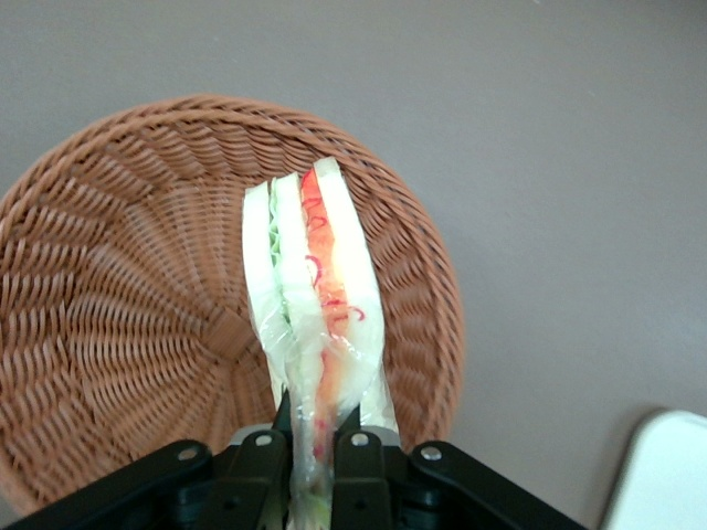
the spot at 317,425 distance to camera: 129 mm
the spot at 108,488 depth (from camera): 97 mm
distance from camera to the spot at 576,128: 321 mm
